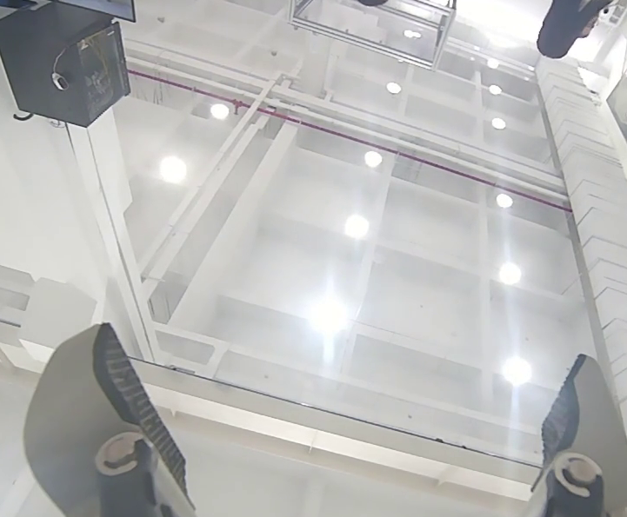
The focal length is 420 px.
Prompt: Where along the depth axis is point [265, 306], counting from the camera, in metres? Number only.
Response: 3.348

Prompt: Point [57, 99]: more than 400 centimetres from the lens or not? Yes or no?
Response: No.

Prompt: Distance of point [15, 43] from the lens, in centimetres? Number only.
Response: 160.6

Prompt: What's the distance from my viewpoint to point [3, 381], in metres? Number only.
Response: 2.806

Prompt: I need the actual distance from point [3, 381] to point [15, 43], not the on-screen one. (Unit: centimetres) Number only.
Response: 221.5

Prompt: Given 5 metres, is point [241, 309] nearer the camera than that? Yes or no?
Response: Yes.

